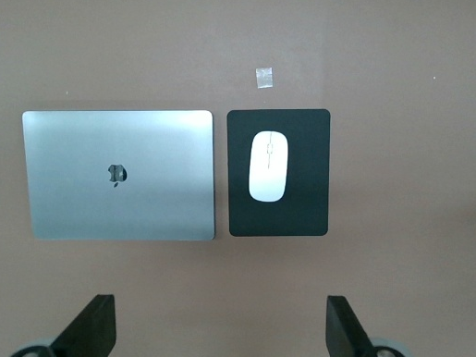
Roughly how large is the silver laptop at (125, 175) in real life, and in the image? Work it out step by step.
Actual size ≈ 30.3 cm
Endpoints: (28, 176), (213, 175)
Size in pixels = √((213 - 28)² + (176 - 175)²) = 185 px
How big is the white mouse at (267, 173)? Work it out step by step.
Actual size ≈ 11.3 cm
Endpoints: (266, 200), (271, 131)
Size in pixels = √((271 - 266)² + (200 - 131)²) = 69 px
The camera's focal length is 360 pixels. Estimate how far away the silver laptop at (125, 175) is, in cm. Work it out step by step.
Depth = focal length · actual size / size in pixels = 360 · 30.3 / 185 = 59.0 cm
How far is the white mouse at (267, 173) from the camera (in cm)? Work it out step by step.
Depth = focal length · actual size / size in pixels = 360 · 11.3 / 69 = 59.0 cm
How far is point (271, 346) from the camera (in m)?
0.62
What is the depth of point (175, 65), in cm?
55.9
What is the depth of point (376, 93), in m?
0.56
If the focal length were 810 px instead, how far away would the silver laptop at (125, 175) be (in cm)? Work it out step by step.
Depth = focal length · actual size / size in pixels = 810 · 30.3 / 185 = 132.7 cm
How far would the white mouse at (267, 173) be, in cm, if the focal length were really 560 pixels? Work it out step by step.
Depth = focal length · actual size / size in pixels = 560 · 11.3 / 69 = 91.7 cm
